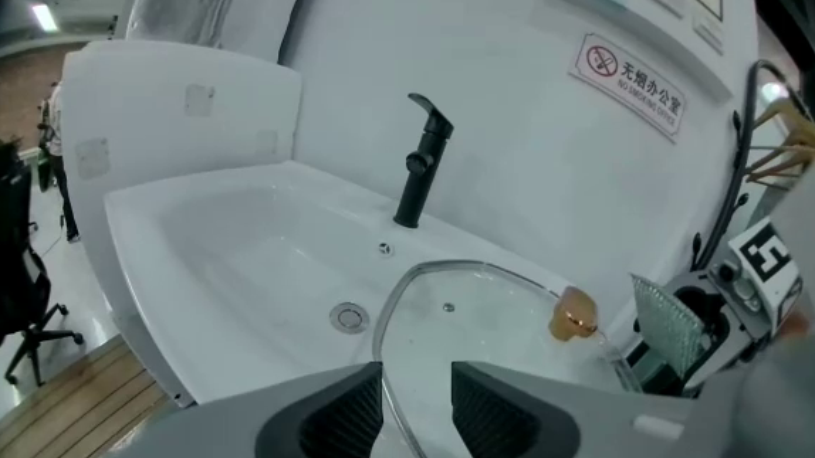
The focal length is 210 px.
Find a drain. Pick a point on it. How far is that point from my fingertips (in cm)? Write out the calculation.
Where the fingertips would meet: pixel (432, 357), depth ≈ 11.0 cm
Drain: pixel (348, 315), depth ≈ 32.7 cm
Ahead = object depth - fingertip depth = 32.7 - 11.0 = 21.7 cm
Right of the fingertips ≈ -11.8 cm
Down from the fingertips ≈ 3.6 cm
Total distance = √(ahead² + right² + down²) = √(21.7² + (-11.8)² + 3.6²) = 25.0 cm
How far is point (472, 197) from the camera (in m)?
0.41
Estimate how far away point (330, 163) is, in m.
0.48
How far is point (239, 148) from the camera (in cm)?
36.8
